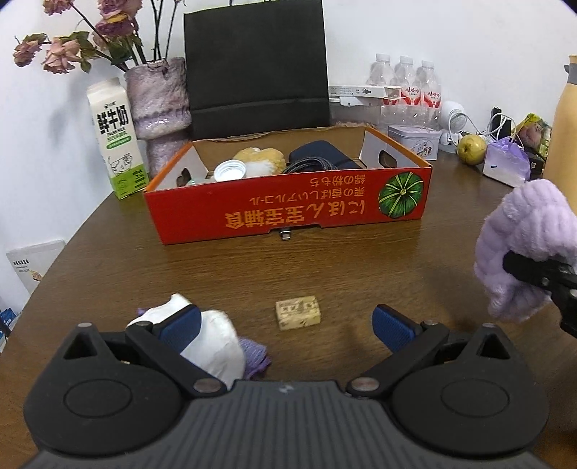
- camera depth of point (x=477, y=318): 18.0 cm
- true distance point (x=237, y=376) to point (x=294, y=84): 45.3 cm
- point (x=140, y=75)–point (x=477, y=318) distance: 58.5 cm
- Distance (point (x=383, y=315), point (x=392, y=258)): 14.5 cm
